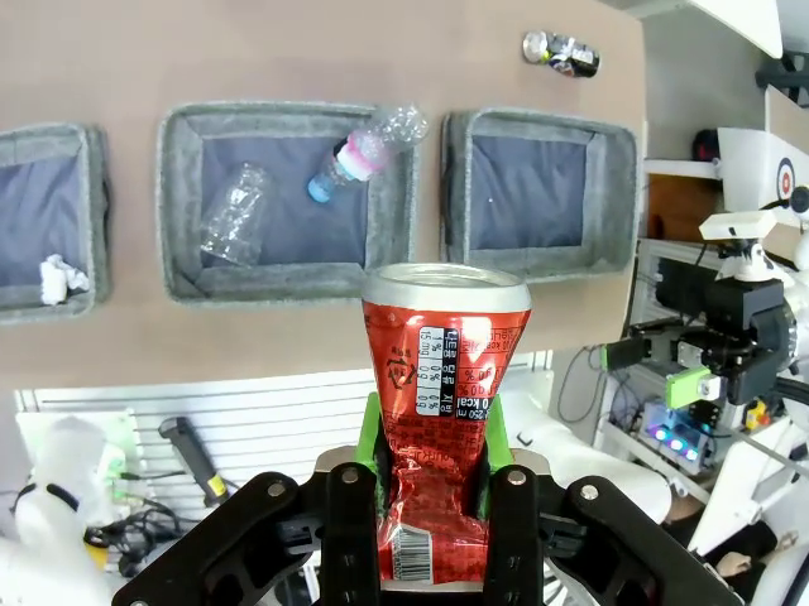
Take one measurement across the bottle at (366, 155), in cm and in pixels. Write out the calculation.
True size ≈ 5.1 cm
Edges: (350, 133), (378, 171)
Size in pixels = sqrt((378 - 350)^2 + (171 - 133)^2) = 47 px
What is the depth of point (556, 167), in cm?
64.0
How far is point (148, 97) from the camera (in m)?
0.448
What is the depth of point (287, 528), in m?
0.096
